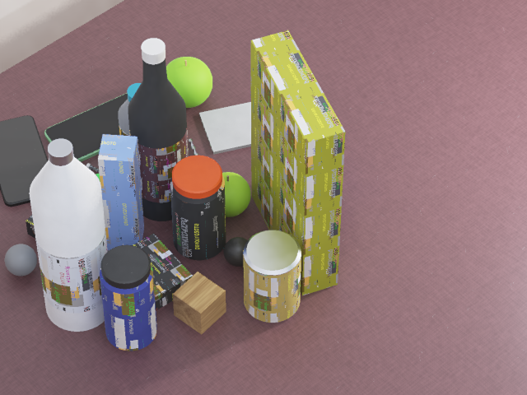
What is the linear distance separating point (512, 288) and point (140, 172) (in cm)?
51.9

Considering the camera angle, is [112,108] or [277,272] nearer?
[277,272]

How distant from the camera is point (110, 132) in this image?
268.3 centimetres

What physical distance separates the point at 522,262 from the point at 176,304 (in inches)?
18.56

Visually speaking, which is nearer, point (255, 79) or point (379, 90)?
point (255, 79)

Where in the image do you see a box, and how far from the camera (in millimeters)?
(121, 190), 2455 millimeters

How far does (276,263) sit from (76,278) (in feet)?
0.83

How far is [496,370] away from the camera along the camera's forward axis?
2428mm

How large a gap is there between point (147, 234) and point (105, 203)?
11.5 cm

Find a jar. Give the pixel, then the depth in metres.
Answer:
(128,298), 2.354 metres

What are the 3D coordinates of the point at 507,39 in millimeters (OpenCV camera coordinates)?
(364, -236, 2816)

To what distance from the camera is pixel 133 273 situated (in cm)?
234.3

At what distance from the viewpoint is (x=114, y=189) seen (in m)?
2.46

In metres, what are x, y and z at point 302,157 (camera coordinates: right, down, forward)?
(0.048, -0.049, 2.308)

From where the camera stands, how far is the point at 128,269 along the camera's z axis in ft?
7.70

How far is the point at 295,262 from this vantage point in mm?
2404

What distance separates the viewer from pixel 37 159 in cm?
265.0

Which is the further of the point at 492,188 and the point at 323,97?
the point at 492,188

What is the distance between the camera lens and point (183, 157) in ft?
8.25
